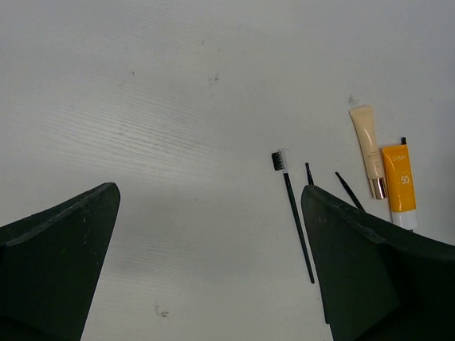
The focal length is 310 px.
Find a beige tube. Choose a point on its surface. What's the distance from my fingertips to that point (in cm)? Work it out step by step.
Where the fingertips would meet: pixel (210, 190), depth: about 14.9 cm
Beige tube: pixel (362, 115), depth: about 41.4 cm
Ahead = object depth - fingertip depth = 41.4 - 14.9 = 26.5 cm
Right of the fingertips: about 19.3 cm
Down from the fingertips: about -6.9 cm
Straight-line distance = sqrt(ahead^2 + right^2 + down^2) = sqrt(26.5^2 + 19.3^2 + (-6.9)^2) = 33.5 cm
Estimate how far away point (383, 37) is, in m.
0.44
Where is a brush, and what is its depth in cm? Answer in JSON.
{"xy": [278, 157], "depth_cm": 38.3}
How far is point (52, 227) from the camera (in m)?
0.09
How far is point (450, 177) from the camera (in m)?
0.46
